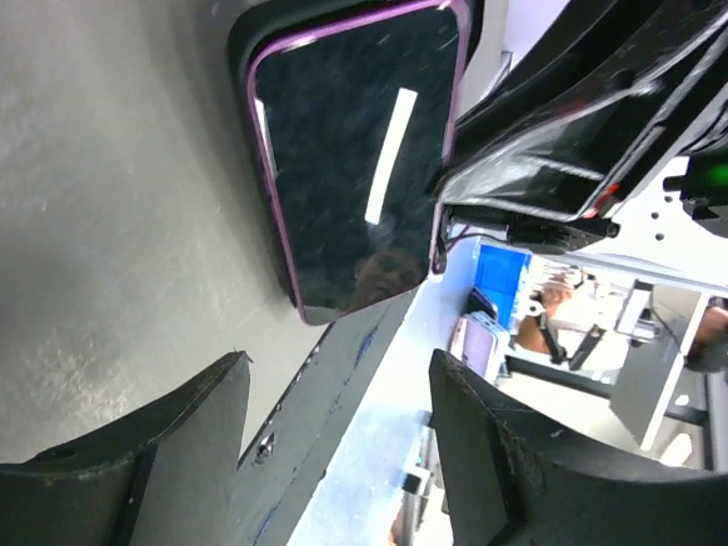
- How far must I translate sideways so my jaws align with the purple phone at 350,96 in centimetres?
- 0.4 cm right
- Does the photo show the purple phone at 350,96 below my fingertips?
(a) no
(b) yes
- a
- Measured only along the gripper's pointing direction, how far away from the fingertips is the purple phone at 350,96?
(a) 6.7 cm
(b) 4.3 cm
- a
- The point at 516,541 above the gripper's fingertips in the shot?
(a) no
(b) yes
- a
